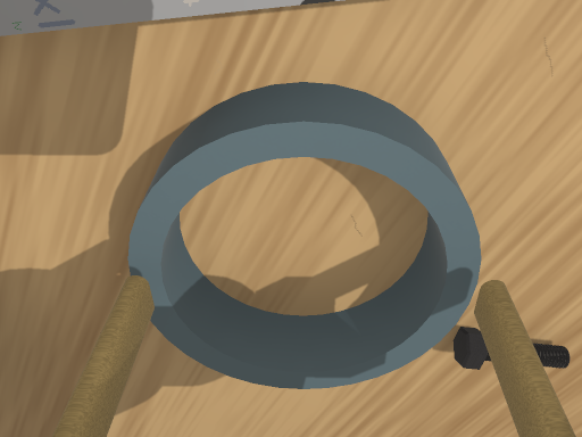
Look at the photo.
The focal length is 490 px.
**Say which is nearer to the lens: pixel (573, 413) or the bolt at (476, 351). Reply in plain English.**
Pretty sure it's the bolt at (476, 351).

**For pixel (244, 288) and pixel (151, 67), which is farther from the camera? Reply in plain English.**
Farther: pixel (244, 288)

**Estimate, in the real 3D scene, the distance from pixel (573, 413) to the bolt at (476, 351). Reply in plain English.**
About 7.6 cm apart.

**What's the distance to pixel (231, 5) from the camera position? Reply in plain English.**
Depth: 10.5 cm.

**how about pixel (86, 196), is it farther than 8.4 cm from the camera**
Yes.

